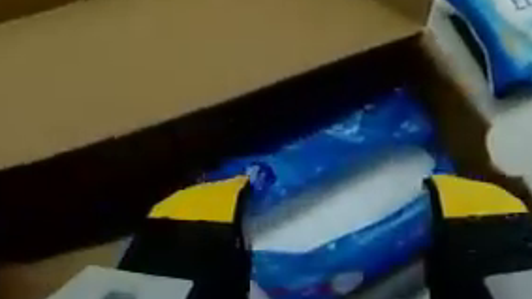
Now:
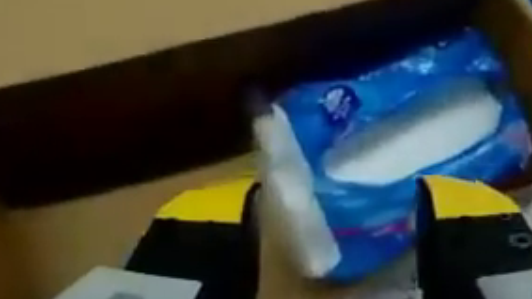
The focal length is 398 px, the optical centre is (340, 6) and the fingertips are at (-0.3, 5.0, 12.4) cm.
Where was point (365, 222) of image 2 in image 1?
[290, 285]
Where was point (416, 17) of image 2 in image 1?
[343, 83]
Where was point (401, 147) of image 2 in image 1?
[322, 217]
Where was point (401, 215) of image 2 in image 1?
[320, 280]
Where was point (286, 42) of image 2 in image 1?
[213, 125]
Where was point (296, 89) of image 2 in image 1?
[227, 163]
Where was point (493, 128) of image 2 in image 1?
[414, 197]
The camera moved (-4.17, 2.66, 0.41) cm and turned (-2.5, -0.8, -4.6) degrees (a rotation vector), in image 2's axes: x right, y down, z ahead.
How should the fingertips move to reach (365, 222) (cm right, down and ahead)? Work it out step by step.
Match in image 1: (290, 285)
Lens distortion: too large to triangulate
Depth by eye ≈ 15.4 cm
Right of the camera ≈ 1.1 cm
Down from the camera ≈ 9.4 cm
Offset = (right, down, depth) - fingertips = (1.1, 9.4, 15.4) - (-0.3, 5.0, 12.4) = (1.4, 4.4, 3.0) cm
Between the fingers? no
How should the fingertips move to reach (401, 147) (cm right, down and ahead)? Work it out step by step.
Match in image 1: (322, 217)
Lens distortion: too large to triangulate
Depth by eye ≈ 17.3 cm
Right of the camera ≈ 2.8 cm
Down from the camera ≈ 6.5 cm
Offset = (right, down, depth) - fingertips = (2.8, 6.5, 17.3) - (-0.3, 5.0, 12.4) = (3.1, 1.5, 4.9) cm
Between the fingers? no
